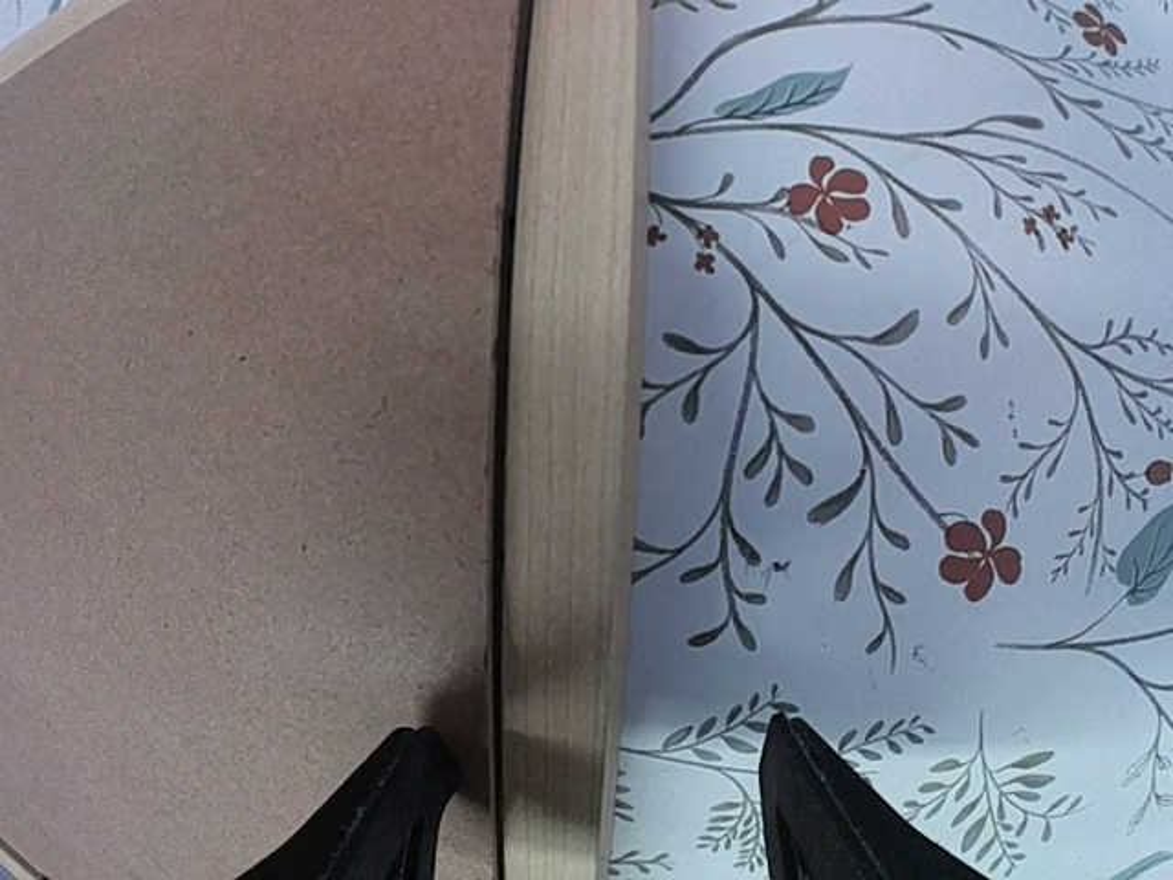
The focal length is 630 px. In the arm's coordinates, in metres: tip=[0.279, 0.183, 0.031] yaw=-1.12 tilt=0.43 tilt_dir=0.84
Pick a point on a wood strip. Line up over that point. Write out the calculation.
Wood strip: at (576, 321)
Spot straight below the gripper: (600, 748)
Offset right in the picture ≈ -0.002 m
Offset up in the picture ≈ 0.070 m
Picture right, in the arm's axes = (cos(yaw), sin(yaw)) = (cos(-1.12), sin(-1.12)) = (0.436, -0.900)
Picture up, in the arm's axes = (-sin(yaw), cos(yaw)) = (0.900, 0.436)
Move = offset right × picture right + offset up × picture up = -0.002 × (0.436, -0.900) + 0.070 × (0.900, 0.436) = (0.062, 0.032) m
Target = tip + move = (0.279, 0.183) + (0.062, 0.032) = (0.341, 0.215) m
Length of the move = √(0.062² + 0.032²) = 0.070 m
Lined up already (within 0.02 m)? 0.070 ≥ 0.02, so no
